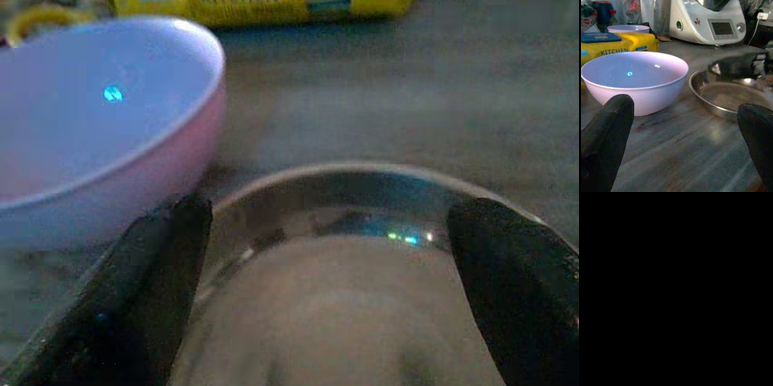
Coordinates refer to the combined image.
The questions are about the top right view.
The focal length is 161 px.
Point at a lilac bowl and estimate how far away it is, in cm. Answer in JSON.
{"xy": [634, 78], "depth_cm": 26.3}
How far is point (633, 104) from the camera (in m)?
0.102
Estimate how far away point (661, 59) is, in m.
0.273
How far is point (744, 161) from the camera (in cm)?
16.5
